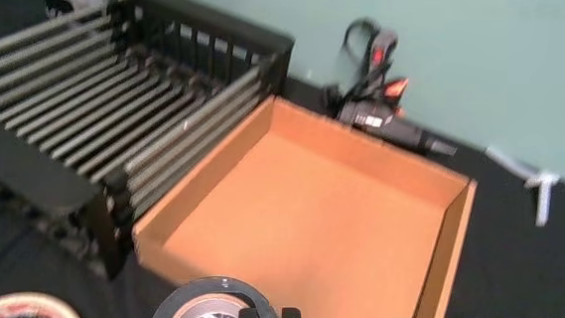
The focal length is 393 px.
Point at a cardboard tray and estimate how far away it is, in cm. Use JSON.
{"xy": [323, 215], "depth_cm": 33.9}
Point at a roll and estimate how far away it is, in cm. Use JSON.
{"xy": [195, 317], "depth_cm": 18.5}
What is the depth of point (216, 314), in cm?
18.8
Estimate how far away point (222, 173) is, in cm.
34.9
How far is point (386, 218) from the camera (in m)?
0.344
